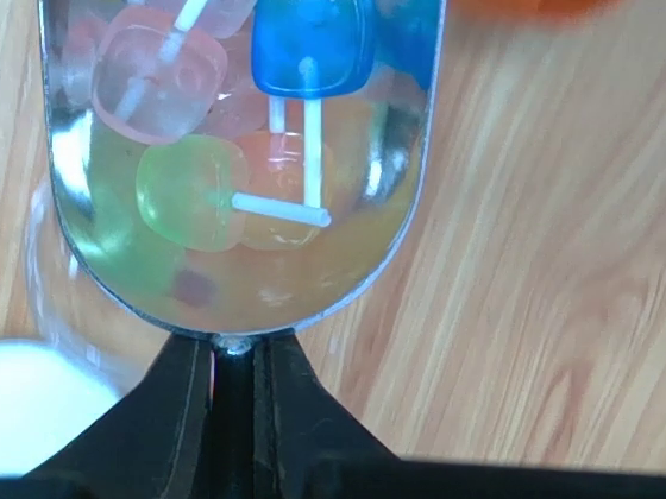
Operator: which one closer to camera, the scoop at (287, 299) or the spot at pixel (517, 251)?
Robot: scoop at (287, 299)
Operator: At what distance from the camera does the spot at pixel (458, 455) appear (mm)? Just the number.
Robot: 346
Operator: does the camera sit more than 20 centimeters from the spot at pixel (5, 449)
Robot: Yes.
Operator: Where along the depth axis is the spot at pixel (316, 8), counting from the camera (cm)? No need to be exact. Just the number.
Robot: 10
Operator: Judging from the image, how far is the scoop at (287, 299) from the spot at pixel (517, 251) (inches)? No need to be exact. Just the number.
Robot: 8
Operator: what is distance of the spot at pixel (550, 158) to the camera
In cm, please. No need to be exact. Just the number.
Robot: 30
